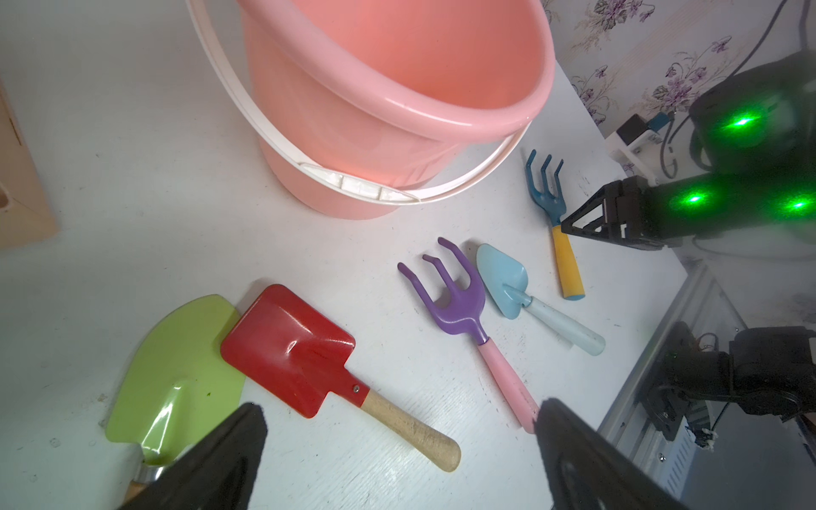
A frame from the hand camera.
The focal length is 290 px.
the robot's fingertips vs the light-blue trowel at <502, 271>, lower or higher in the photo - Lower
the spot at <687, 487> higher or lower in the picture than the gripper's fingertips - Lower
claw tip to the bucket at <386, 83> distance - 11.9 cm
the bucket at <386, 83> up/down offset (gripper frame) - Up by 9.3 cm
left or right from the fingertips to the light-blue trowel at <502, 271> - Right
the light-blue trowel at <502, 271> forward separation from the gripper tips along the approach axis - 24.5 cm
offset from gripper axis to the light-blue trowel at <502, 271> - Right by 12.5 cm, then down by 9.4 cm
